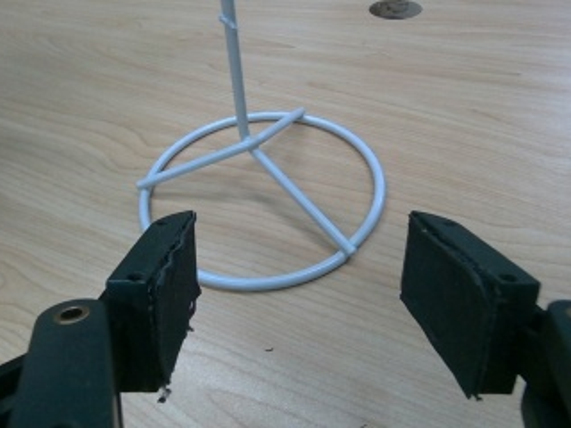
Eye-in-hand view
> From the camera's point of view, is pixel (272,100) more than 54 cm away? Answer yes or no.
no
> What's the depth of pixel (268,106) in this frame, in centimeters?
27.6 cm
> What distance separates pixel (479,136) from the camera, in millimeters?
240 mm
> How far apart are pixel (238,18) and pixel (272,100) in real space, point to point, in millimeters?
161 mm
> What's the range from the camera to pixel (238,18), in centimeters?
38.7 cm
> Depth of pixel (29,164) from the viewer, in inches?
9.7 in
